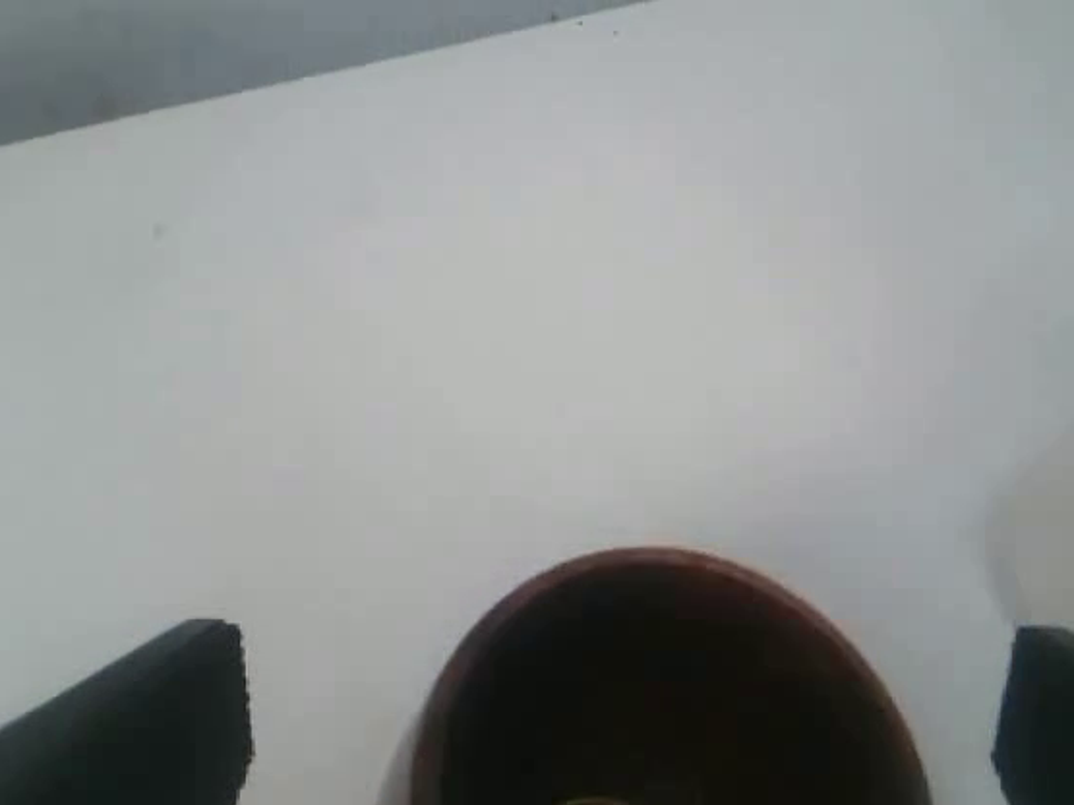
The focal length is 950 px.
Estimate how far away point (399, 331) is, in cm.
26.2
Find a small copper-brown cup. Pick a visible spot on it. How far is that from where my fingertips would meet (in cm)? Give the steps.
Where the fingertips would meet: pixel (624, 675), depth ≈ 12.0 cm
Small copper-brown cup: pixel (658, 678), depth ≈ 16.3 cm
Ahead = object depth - fingertip depth = 16.3 - 12.0 = 4.3 cm
Right of the fingertips ≈ 0.7 cm
Down from the fingertips ≈ 1.2 cm
Total distance = sqrt(ahead^2 + right^2 + down^2) = sqrt(4.3^2 + 0.7^2 + 1.2^2) = 4.5 cm
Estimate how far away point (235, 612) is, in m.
0.202
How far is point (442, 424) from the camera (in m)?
0.245
